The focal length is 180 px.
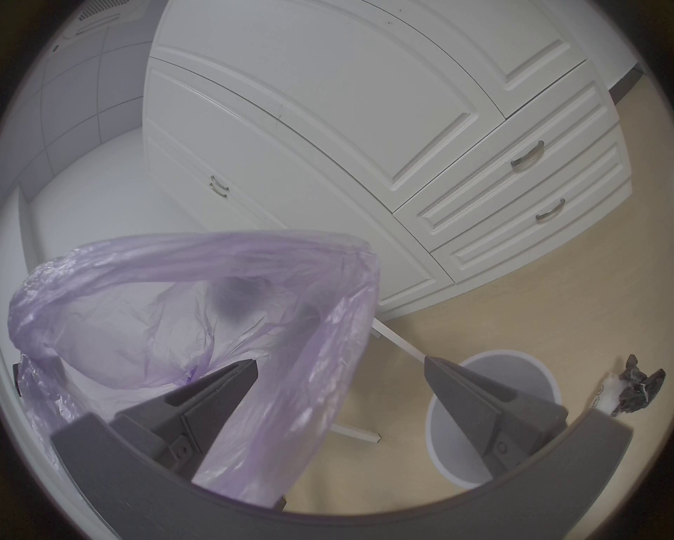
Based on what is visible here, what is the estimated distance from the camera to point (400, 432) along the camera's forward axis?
1.505ft

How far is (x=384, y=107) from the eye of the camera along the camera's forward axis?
13.08 inches

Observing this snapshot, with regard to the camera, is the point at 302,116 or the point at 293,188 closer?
the point at 302,116

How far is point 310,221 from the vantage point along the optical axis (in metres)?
0.652

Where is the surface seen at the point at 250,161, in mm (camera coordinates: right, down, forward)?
(-304, -382, 546)

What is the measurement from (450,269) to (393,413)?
1.820 ft

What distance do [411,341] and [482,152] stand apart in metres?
0.706

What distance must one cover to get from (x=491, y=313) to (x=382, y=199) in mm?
517

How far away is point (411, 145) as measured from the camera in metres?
0.376

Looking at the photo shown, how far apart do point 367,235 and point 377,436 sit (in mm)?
714

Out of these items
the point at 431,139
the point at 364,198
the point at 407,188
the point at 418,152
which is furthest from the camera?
the point at 364,198

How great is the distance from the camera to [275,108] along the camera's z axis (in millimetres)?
397

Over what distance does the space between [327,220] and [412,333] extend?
0.588m

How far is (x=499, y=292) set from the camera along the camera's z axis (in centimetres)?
49.5

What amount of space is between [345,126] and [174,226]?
111.7cm

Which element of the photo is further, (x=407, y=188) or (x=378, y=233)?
(x=378, y=233)

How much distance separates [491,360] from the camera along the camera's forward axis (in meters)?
0.245

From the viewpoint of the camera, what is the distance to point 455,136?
31.9 centimetres

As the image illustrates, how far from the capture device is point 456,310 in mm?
619

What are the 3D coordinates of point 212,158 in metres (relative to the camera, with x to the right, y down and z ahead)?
(-0.509, -0.456, 0.577)

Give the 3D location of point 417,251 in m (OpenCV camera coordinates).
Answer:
(0.271, -0.064, 0.583)

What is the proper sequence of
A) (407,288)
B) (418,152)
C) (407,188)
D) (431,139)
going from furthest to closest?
(407,288), (407,188), (418,152), (431,139)

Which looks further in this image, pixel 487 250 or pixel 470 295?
pixel 470 295
